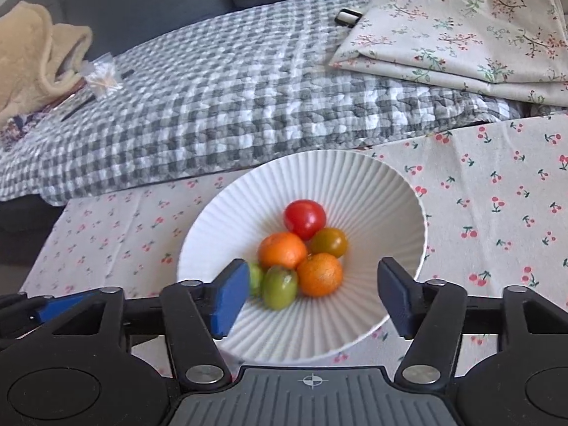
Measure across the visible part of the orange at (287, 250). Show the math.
Actual size ≈ 4.2 cm
Endpoints: (258, 249), (308, 251)
Size in the image = sqrt((308 - 258)^2 + (251 - 249)^2) = 50 px
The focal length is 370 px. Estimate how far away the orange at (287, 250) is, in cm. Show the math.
Distance from the camera = focal length * actual size / size in the image = 370 * 4.2 / 50 = 31.1 cm
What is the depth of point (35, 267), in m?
0.429
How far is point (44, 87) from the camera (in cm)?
78.4
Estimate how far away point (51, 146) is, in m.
0.562
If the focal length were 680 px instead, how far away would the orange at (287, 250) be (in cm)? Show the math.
Distance from the camera = focal length * actual size / size in the image = 680 * 4.2 / 50 = 57.1 cm
